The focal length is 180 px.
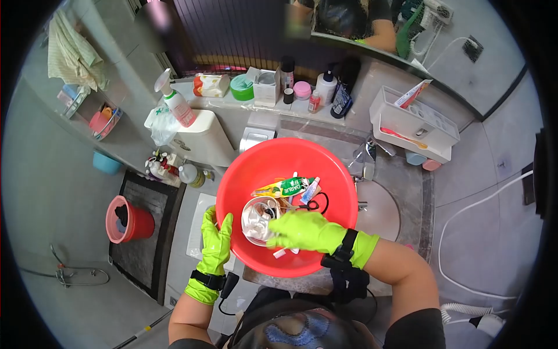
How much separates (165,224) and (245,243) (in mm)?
1232

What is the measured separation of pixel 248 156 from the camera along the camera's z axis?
478 millimetres

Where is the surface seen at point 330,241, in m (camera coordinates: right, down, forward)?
(0.105, 0.130, 0.310)

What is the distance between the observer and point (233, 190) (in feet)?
1.529

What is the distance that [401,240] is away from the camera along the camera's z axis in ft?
1.554

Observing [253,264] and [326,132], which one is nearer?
[253,264]

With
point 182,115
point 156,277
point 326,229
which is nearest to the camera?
point 326,229

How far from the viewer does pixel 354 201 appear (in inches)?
16.12

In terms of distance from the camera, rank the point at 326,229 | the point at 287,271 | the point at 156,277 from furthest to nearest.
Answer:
the point at 156,277 → the point at 287,271 → the point at 326,229

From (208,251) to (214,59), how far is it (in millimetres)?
996

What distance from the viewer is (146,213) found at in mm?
1273

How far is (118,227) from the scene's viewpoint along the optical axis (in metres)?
0.967

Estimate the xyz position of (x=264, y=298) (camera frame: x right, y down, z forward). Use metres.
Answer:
(-0.038, 0.452, 0.530)

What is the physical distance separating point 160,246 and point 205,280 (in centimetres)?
124.5

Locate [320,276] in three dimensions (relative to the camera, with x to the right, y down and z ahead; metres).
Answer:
(0.136, 0.313, 0.463)

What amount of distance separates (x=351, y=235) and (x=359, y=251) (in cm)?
3.5

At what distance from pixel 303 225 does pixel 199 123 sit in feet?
1.683

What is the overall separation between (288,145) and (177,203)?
1.214 m

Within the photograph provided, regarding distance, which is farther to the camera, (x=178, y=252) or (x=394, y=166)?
(x=178, y=252)

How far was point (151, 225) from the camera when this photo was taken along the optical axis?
125.9 centimetres

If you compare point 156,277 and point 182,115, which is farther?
point 156,277

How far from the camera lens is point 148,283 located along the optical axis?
107.0 centimetres

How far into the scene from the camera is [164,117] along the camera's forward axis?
590 millimetres
